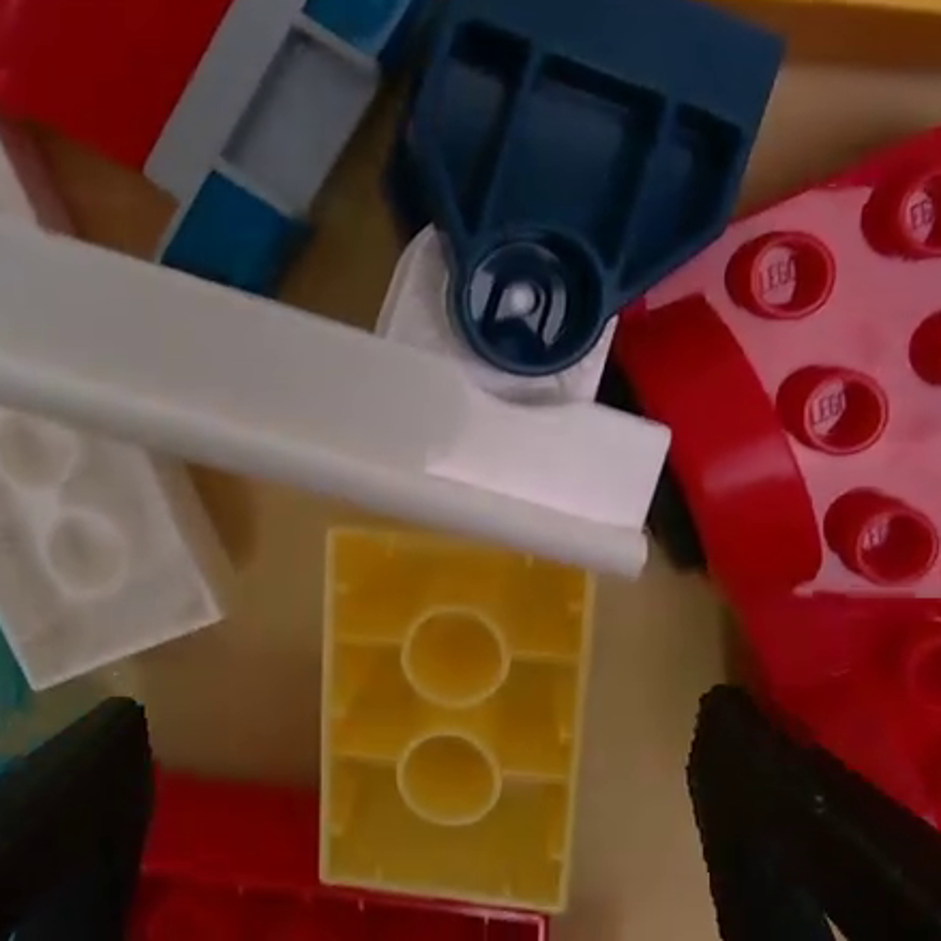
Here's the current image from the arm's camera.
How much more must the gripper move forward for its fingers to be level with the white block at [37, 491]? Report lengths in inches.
1.1 in
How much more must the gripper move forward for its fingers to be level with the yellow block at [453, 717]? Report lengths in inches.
0.3 in
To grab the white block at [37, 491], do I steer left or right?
left
